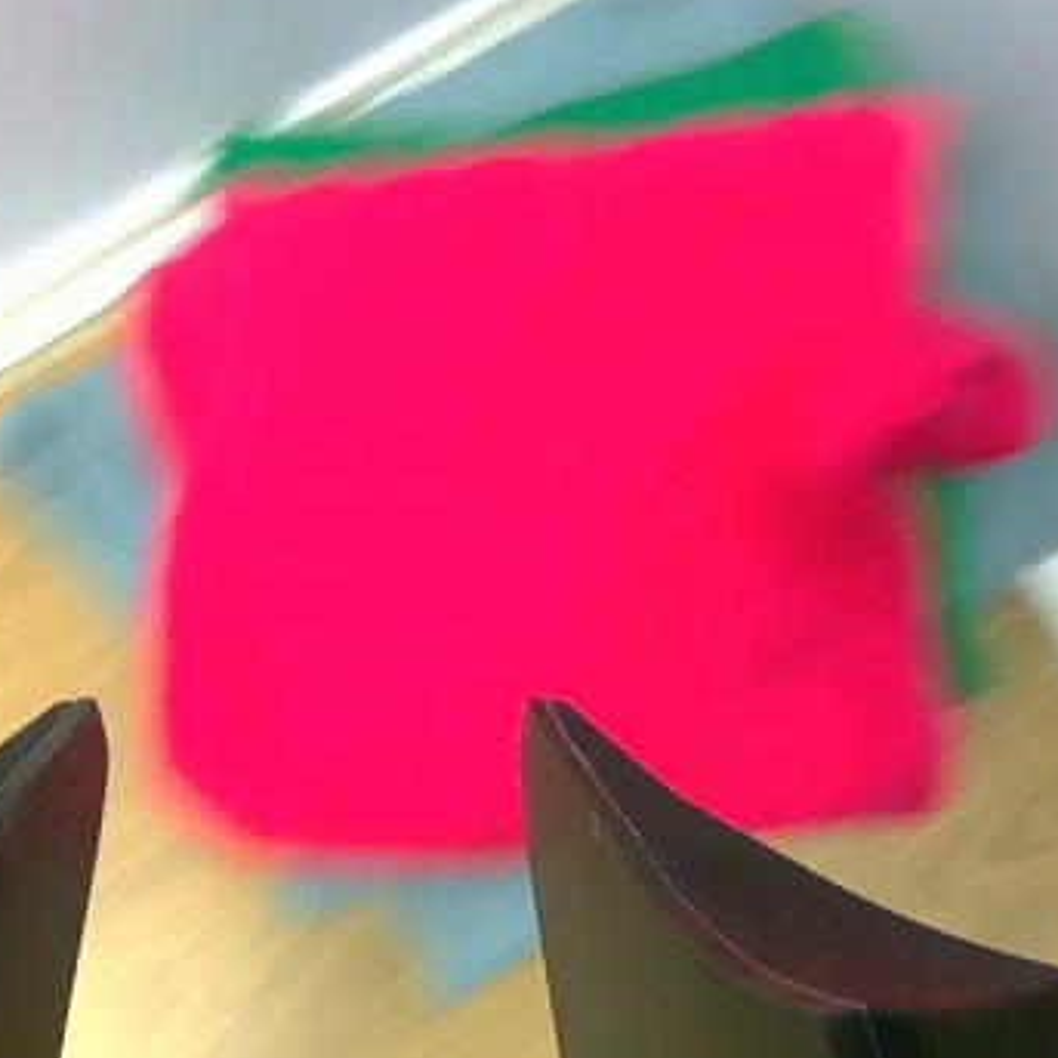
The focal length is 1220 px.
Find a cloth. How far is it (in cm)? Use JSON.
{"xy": [572, 448], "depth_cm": 31.2}
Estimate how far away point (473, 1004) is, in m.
0.372
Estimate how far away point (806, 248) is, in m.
0.299
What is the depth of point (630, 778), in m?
0.114
